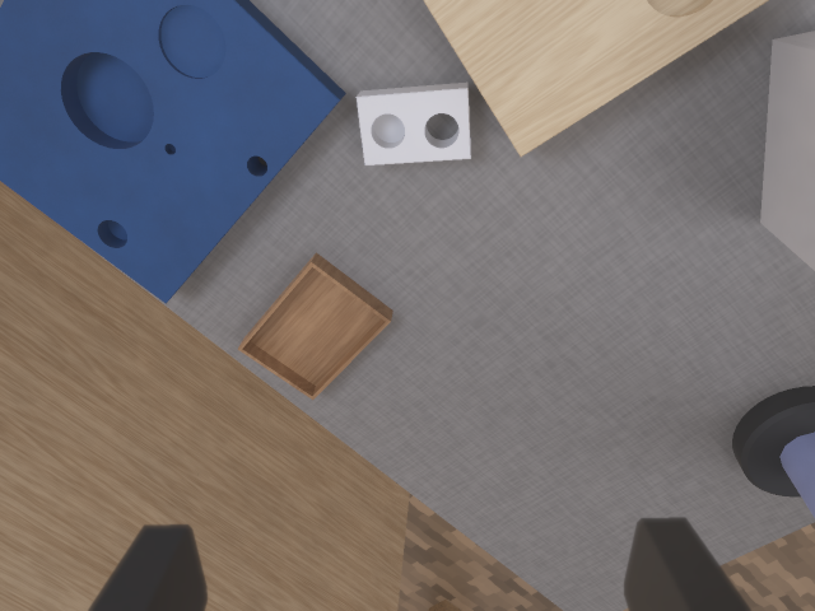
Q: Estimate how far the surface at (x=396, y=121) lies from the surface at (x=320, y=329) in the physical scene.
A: 15.6 cm.
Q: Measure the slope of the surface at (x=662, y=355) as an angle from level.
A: 0 deg.
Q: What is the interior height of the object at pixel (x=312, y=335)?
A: 1.2 cm.
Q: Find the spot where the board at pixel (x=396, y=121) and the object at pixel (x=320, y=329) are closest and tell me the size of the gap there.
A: 7.4 cm.
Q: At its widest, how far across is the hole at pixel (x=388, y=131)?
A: 1.9 cm.
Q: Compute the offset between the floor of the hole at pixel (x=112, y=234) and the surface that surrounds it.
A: 1.3 cm.
